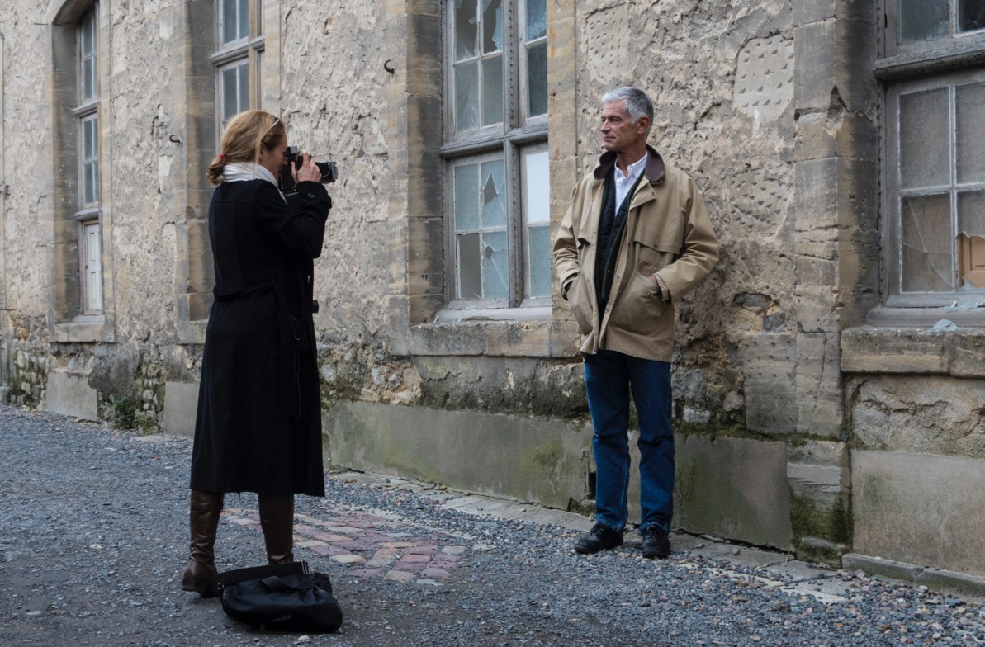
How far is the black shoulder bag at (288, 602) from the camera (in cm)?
370.7
